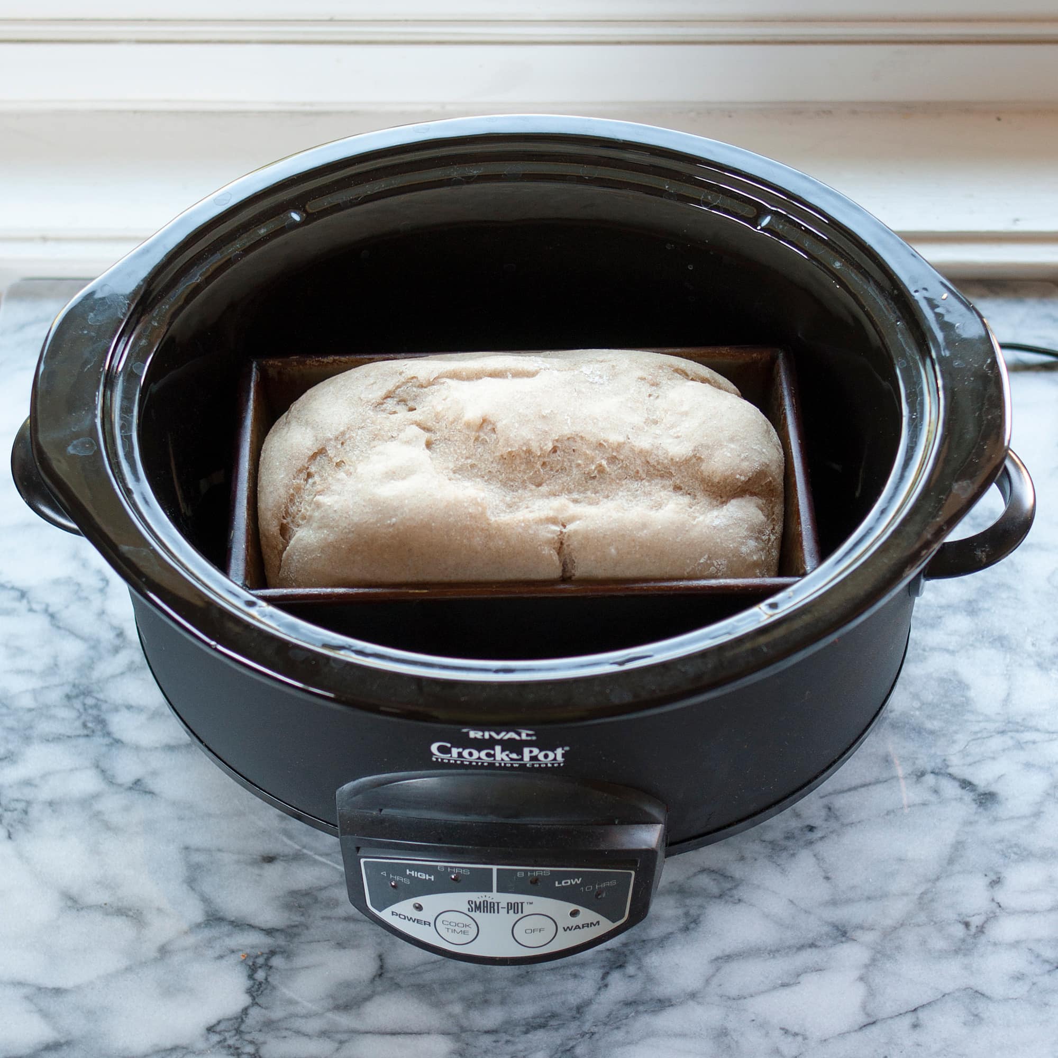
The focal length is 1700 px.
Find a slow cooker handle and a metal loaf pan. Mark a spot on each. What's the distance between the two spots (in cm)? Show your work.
Slow cooker handle: pixel (995, 532), depth: about 69.6 cm
Metal loaf pan: pixel (308, 371), depth: about 81.2 cm
Offset in the image plane: about 30.6 cm
Depth offset = 81.2 - 69.6 = 11.6 cm
Straight-line distance = sqrt(offset in the image plane^2 + depth offset^2) = sqrt(30.6^2 + 11.6^2) = 32.7 cm
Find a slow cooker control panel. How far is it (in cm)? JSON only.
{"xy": [499, 861], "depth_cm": 66.6}
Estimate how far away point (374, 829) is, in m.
0.67
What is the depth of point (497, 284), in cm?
84.7
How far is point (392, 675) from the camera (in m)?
0.62
